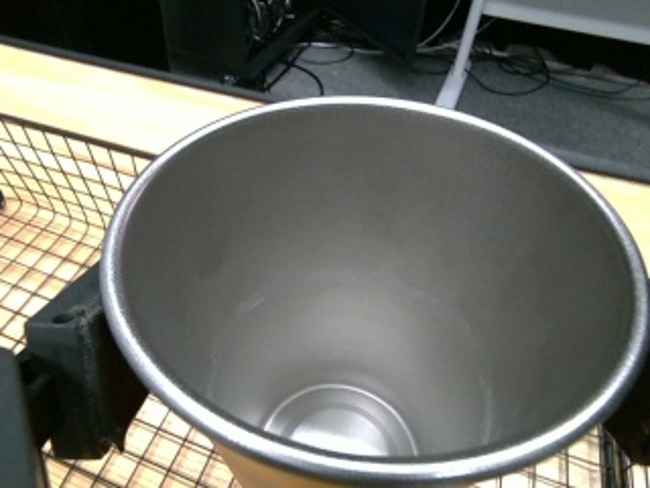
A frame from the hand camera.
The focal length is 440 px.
nearest pick (the tall stainless-steel cup at (372,295), pixel (232,49)): The tall stainless-steel cup at (372,295).
dist pixel (149,444) to pixel (468,104): 158.0 centimeters.
nearest pick (pixel (131,102), pixel (281,53)): Pixel (131,102).
closer: pixel (3,273) or pixel (468,104): Pixel (3,273).
more distant: pixel (149,444) or pixel (543,41): Pixel (543,41).
straight-line distance pixel (281,53) to the tall stainless-steel cup at (372,295): 183.0 centimeters.
estimated 3D distance, pixel (543,41) to pixel (131,102): 188.7 centimeters.
